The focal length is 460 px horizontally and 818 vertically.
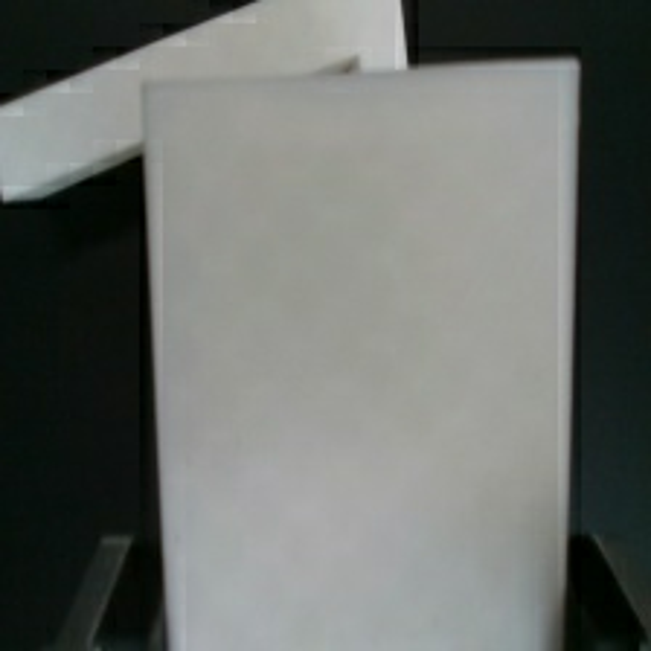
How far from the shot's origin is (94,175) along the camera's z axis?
218 mm

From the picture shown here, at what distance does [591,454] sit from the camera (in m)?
0.253

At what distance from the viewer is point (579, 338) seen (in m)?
0.247

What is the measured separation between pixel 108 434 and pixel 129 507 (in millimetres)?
23

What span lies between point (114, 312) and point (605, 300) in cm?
25.4

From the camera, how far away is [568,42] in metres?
0.232

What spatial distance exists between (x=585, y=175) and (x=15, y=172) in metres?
0.266

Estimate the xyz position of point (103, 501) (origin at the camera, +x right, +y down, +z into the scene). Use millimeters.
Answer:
(-115, 52, 234)

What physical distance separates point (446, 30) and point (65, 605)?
0.253m

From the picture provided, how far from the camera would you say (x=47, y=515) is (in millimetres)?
232

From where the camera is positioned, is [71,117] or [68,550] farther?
[68,550]

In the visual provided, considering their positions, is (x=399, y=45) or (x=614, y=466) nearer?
(x=399, y=45)

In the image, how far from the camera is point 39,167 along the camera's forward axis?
18.8 cm

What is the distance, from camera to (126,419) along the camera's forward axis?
23.0 cm

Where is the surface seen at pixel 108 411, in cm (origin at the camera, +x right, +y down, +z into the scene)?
(-11.0, 2.5, 22.9)

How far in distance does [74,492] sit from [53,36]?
124mm

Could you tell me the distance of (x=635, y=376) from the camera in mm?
252

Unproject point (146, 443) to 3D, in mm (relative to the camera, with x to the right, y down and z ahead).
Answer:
(-93, 35, 233)

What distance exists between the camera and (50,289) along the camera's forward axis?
222 millimetres

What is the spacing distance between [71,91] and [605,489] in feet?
0.940
